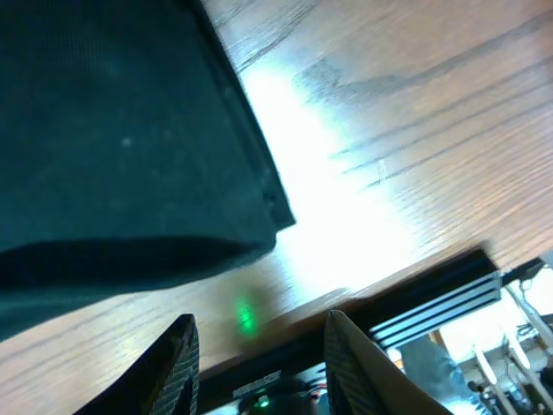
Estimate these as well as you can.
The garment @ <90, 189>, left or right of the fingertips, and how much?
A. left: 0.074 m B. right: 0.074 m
A. left: 0.074 m
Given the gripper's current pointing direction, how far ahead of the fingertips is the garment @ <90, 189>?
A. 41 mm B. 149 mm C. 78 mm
C. 78 mm
